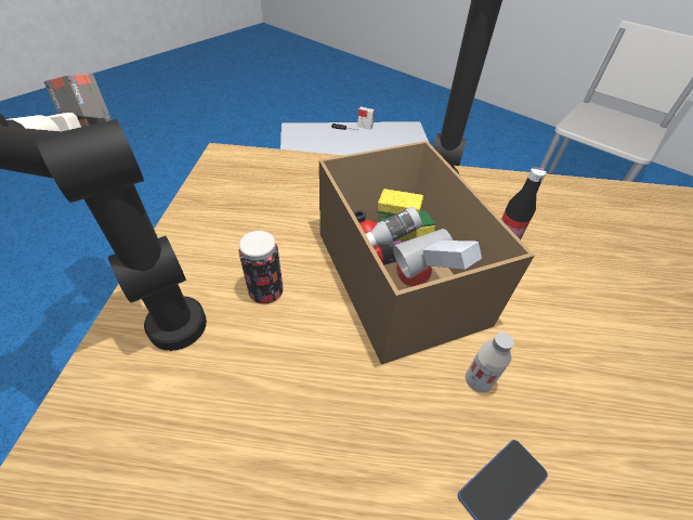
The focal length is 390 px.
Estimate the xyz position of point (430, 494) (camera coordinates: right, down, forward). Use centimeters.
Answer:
(13.1, 36.5, 61.0)

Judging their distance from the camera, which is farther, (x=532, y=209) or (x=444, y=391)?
(x=532, y=209)

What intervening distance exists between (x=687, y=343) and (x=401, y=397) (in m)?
0.621

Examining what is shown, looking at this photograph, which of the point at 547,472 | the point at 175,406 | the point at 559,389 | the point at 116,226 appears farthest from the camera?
the point at 559,389

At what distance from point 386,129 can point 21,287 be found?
1780 mm

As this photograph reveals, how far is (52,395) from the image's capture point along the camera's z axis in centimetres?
69.1

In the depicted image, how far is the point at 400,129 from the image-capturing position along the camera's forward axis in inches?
72.97

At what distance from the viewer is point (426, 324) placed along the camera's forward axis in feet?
2.297

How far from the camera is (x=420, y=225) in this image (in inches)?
30.66

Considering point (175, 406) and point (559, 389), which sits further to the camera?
point (559, 389)

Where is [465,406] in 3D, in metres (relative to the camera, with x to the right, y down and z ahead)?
(0.214, 0.265, 0.706)

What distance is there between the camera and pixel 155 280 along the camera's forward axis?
2.077 feet

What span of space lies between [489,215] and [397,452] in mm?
452

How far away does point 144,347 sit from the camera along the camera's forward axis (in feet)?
2.499

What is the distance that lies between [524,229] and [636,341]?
320 mm

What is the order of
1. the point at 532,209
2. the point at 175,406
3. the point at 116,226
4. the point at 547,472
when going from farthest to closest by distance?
the point at 532,209
the point at 175,406
the point at 547,472
the point at 116,226

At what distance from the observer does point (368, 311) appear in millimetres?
749

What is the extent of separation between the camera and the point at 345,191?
909 millimetres

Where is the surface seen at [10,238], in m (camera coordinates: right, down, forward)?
(-1.642, -0.103, 1.911)

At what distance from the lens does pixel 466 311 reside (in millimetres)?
722

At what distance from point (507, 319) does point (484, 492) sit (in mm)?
354

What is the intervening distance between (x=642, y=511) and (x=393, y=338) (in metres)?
0.459

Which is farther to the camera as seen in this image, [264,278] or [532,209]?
[532,209]
